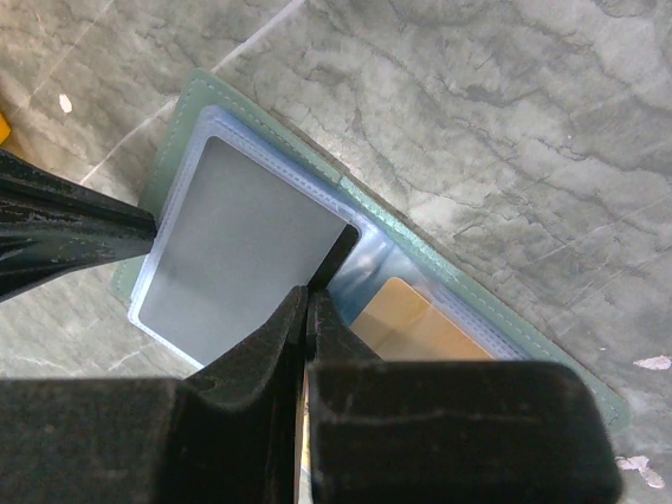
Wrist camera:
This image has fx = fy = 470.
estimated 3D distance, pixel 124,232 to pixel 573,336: 14 centimeters
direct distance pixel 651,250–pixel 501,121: 5 centimeters
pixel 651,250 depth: 11 centimeters
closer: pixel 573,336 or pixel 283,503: Pixel 283,503
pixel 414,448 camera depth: 3 centimeters
